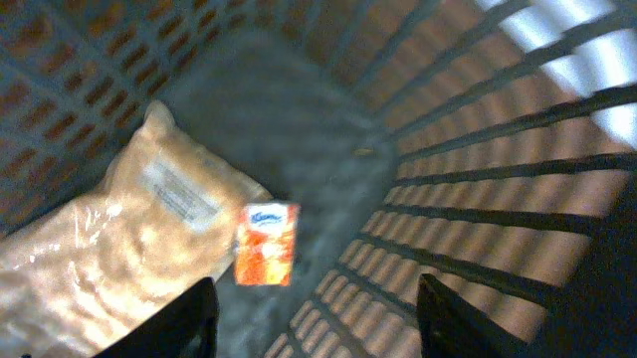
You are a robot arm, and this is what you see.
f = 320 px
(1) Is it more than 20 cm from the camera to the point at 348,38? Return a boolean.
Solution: True
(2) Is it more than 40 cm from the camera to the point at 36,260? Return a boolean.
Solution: False
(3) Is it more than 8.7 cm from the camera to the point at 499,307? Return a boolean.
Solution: True
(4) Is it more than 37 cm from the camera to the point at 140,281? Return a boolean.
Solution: False
